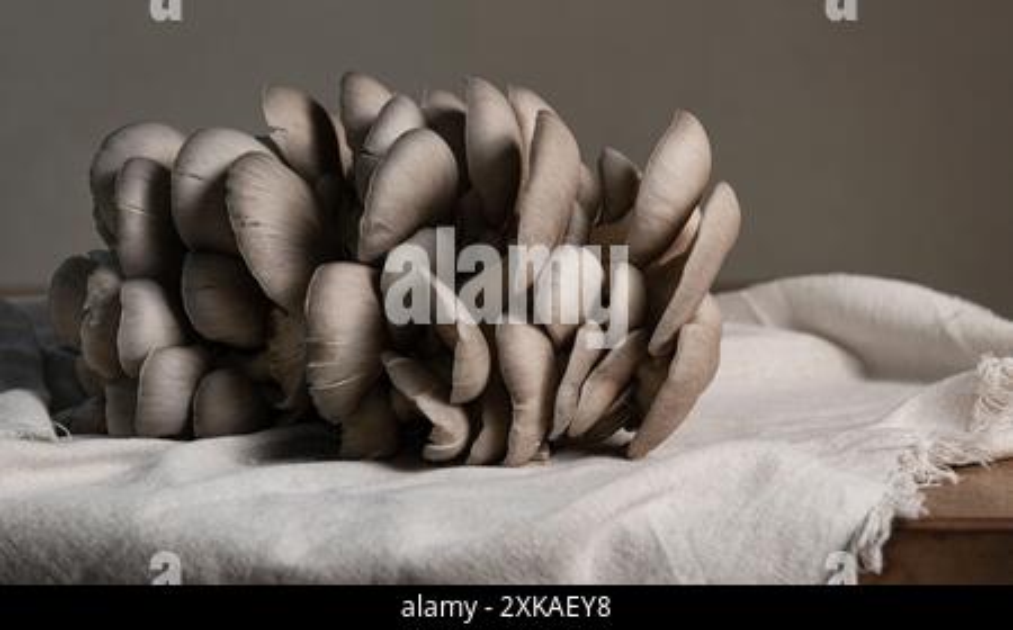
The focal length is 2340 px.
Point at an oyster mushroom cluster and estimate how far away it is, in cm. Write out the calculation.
Pixel: (320, 282)
Edges: (50, 289), (719, 268)
Size in pixels = √((719 − 50)² + (289 − 268)²) = 669 px
Physical size ≈ 19.7 cm
Distance = focal length × physical size ÷ size in pixels = 2340 × 19.7 ÷ 669 = 68.9 cm
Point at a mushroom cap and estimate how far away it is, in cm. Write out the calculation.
Pixel: (701, 266)
Edges: (658, 354), (732, 192)
Size in pixels = √((732 − 658)² + (354 − 192)²) = 178 px
Physical size ≈ 5.1 cm
Distance = focal length × physical size ÷ size in pixels = 2340 × 5.1 ÷ 178 = 67.0 cm
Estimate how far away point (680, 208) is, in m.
0.682
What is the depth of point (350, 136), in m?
0.721
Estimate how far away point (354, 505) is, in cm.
63.1
